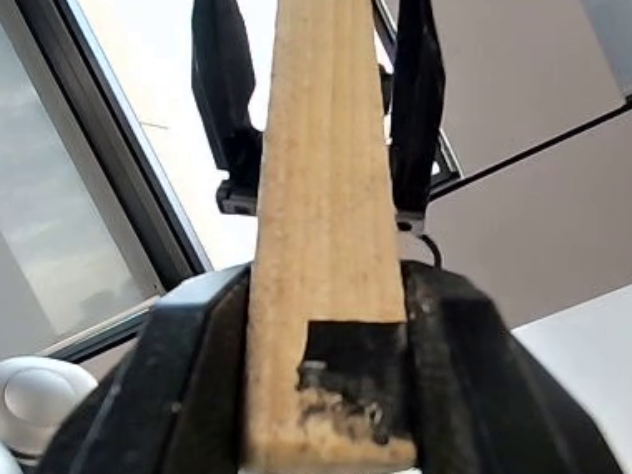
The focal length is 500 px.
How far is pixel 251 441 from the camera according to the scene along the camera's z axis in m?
0.072

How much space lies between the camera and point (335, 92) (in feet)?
0.384

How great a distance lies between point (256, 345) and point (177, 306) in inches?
0.56

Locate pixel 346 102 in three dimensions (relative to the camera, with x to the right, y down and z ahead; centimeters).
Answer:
(0.7, -3.1, 11.5)

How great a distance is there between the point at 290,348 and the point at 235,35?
118 mm

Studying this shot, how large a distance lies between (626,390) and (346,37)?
56.1 cm

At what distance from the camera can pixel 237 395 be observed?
2.95 inches

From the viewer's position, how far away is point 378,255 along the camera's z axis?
8.8 cm

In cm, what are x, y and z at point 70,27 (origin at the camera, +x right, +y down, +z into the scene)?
(-82.4, -70.7, 176.8)

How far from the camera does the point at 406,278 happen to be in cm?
8.5

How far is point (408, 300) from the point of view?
0.080 meters

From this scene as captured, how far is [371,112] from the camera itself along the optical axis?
0.113m

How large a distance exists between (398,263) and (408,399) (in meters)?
0.023

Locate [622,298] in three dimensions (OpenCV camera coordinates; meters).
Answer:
(0.458, 0.092, 0.728)

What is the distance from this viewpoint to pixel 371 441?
0.070 metres

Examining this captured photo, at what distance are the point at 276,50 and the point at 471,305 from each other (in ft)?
0.284

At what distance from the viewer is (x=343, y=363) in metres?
0.076
